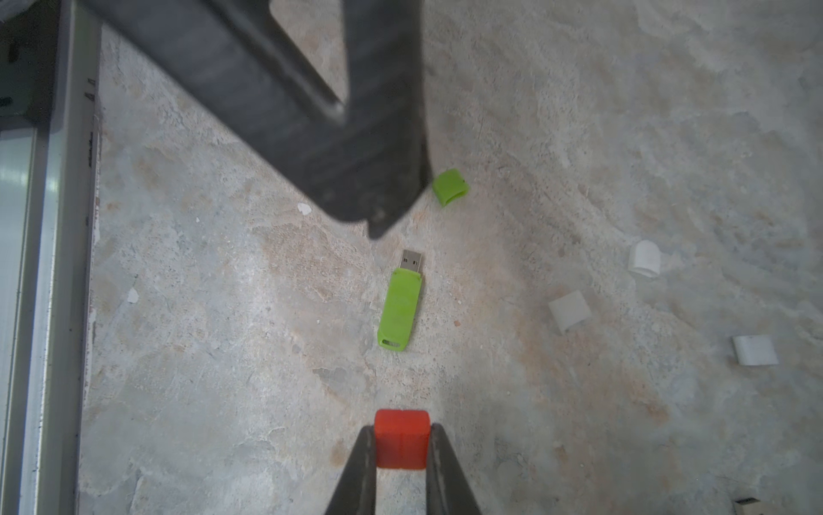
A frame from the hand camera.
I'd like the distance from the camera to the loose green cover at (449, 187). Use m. The camera is 0.189m from the loose green cover at (449, 187).
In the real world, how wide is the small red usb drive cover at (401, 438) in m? Probably around 0.015m.
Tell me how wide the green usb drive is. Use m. Something like 0.018m.
